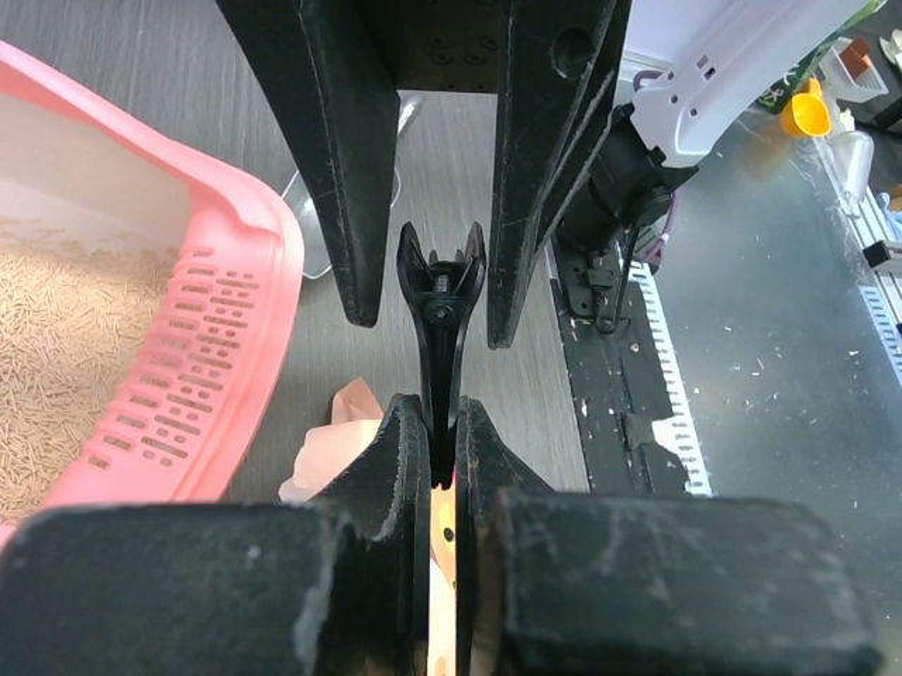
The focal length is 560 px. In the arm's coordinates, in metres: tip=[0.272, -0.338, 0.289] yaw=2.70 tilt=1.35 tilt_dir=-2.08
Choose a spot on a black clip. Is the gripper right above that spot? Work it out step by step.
Black clip: at (440, 289)
Spot straight below the gripper: (439, 408)
Error right in the image ≈ -0.003 m
Error up in the image ≈ 0.030 m
Image right, in the arm's axes = (cos(yaw), sin(yaw)) = (cos(2.70), sin(2.70)) = (-0.904, 0.427)
Image up, in the arm's axes = (-sin(yaw), cos(yaw)) = (-0.427, -0.904)
Move = error right × image right + error up × image up = -0.003 × (-0.904, 0.427) + 0.030 × (-0.427, -0.904) = (-0.010, -0.028) m
Target = tip + move = (0.272, -0.338) + (-0.010, -0.028) = (0.262, -0.366) m
Distance to move = √((-0.010)² + (-0.028)²) = 0.030 m
Lined up (within 0.02 m)? 0.030 ≥ 0.02, so no
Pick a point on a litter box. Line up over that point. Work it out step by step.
Litter box: at (86, 169)
Spot straight below the gripper: (439, 408)
Error right in the image ≈ -0.194 m
Error up in the image ≈ 0.231 m
Image right, in the arm's axes = (cos(yaw), sin(yaw)) = (cos(2.70), sin(2.70)) = (-0.904, 0.427)
Image up, in the arm's axes = (-sin(yaw), cos(yaw)) = (-0.427, -0.904)
Move = error right × image right + error up × image up = -0.194 × (-0.904, 0.427) + 0.231 × (-0.427, -0.904) = (0.077, -0.292) m
Target = tip + move = (0.272, -0.338) + (0.077, -0.292) = (0.349, -0.630) m
Distance to move = √(0.077² + (-0.292)²) = 0.302 m
Already lined up (within 0.02 m)? 0.302 ≥ 0.02, so no
